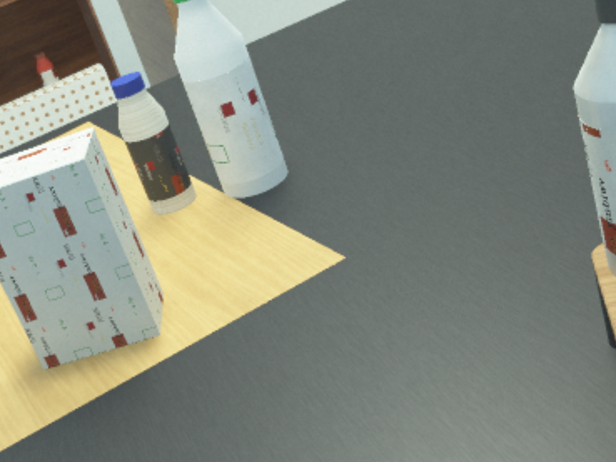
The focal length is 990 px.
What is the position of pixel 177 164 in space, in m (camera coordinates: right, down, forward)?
(-0.123, -0.063, 0.934)

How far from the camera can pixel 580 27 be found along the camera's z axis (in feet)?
3.429

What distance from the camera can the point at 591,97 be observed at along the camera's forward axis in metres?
0.486

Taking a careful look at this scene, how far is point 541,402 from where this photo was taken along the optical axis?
559 mm

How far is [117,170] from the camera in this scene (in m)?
1.098

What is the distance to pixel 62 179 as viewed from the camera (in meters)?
0.681

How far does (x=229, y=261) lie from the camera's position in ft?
2.686

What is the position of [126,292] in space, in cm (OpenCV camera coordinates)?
(-13.5, 4.6, 72.4)

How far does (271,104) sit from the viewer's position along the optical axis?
3.724ft

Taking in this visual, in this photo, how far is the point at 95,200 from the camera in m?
0.690

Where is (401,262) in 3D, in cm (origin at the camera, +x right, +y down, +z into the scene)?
(6.6, 2.3, 73.6)

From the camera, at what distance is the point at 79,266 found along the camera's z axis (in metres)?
0.711
